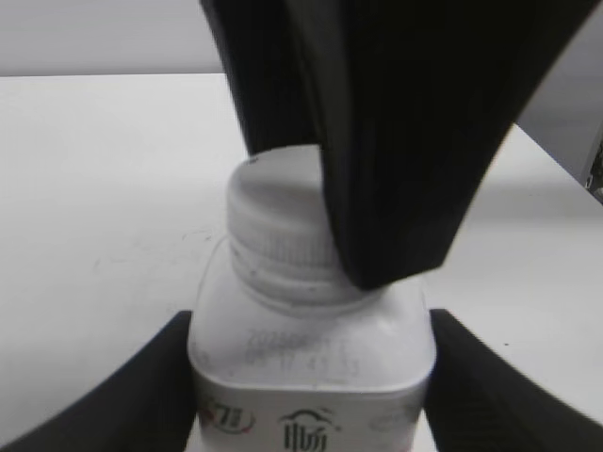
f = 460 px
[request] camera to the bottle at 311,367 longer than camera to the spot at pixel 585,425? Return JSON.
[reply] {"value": true}
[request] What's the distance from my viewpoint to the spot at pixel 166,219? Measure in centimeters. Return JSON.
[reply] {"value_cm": 30.5}
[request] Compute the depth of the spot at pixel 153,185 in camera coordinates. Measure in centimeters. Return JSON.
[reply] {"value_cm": 34.0}
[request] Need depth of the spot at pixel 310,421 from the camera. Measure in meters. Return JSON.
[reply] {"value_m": 0.099}
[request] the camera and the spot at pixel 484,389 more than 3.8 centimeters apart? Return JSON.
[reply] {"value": true}
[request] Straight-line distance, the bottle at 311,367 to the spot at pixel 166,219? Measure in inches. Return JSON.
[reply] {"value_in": 9.1}
